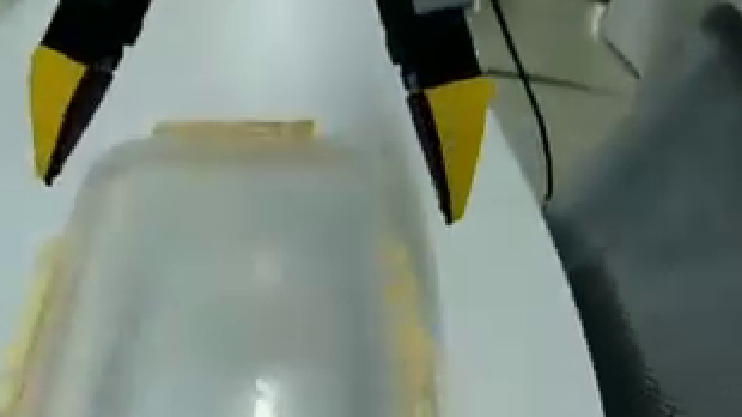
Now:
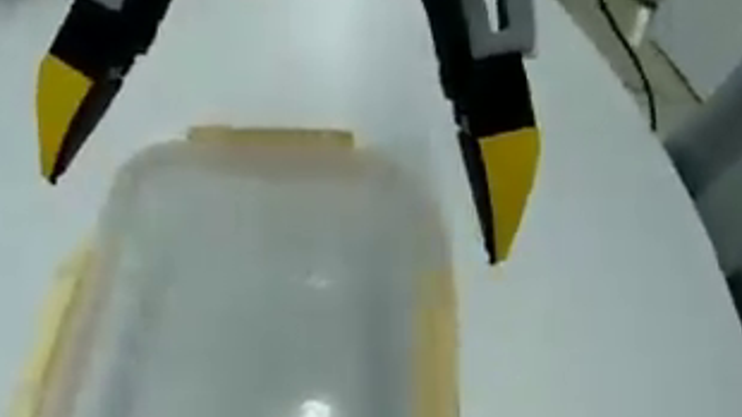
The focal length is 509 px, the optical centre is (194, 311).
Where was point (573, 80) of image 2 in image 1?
hidden
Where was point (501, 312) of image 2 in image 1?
out of view
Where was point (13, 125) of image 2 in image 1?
out of view
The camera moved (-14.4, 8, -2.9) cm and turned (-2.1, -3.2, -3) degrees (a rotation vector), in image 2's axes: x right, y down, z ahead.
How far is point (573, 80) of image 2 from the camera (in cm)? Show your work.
Same point in image 1: hidden, so can't triangulate
Depth ≈ 29.3 cm
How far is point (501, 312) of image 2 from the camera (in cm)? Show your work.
Same point in image 1: out of view, so can't triangulate
Depth ≈ 20.4 cm
